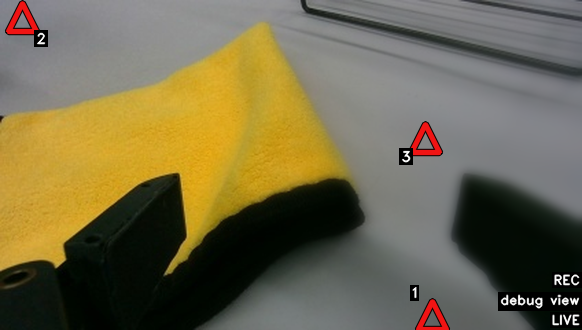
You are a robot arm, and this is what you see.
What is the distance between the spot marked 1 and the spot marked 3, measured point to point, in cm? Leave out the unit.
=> 9.0
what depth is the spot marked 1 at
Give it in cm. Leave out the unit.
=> 11.7
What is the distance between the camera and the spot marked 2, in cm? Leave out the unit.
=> 33.7
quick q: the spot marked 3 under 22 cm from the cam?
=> Yes.
